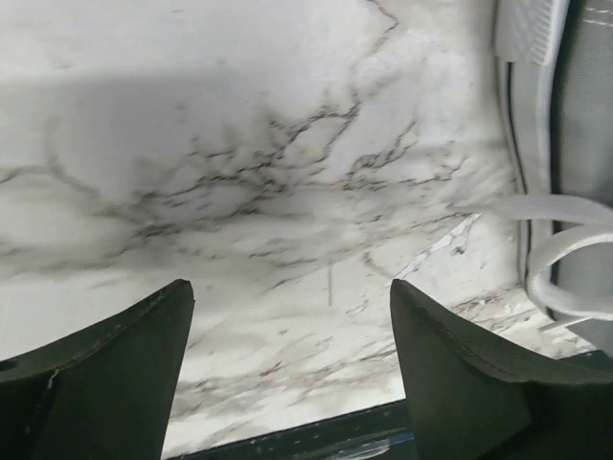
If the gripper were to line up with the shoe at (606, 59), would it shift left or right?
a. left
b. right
b
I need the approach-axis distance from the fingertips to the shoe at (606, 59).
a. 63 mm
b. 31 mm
b
